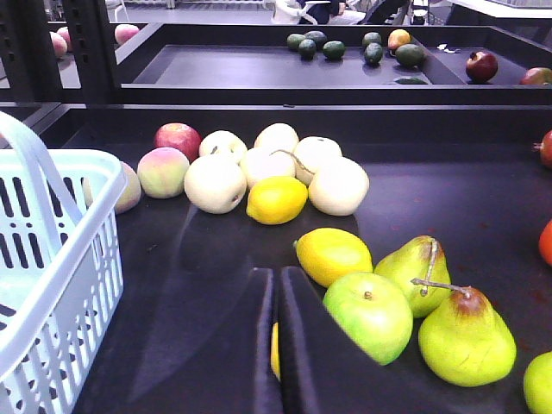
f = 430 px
Input: If arms enter from the left and right edges of the photo and the nearer arm always does the grasp, should the left arm take the green apple located at (x=537, y=377)?
Output: No
Input: If the picture were mirrored vertically, on which side of the green apple located at (x=537, y=377) would the lemon located at (x=330, y=254) show up, left or right?
Output: Left
Input: In OpenGL-style texture coordinates with v = 0 at the bottom of the image, which has the greater v, the green apple located at (x=537, y=377) or the lemon located at (x=330, y=254)?
Output: The lemon
Input: With sorted(objs, key=lambda o: -o.x), would the basket located at (x=60, y=260) appear after or before a detection at the image's centre column?
Output: After
Input: Would the basket located at (x=60, y=260) appear on the left or right if this photo were shown mirrored?
Output: Right
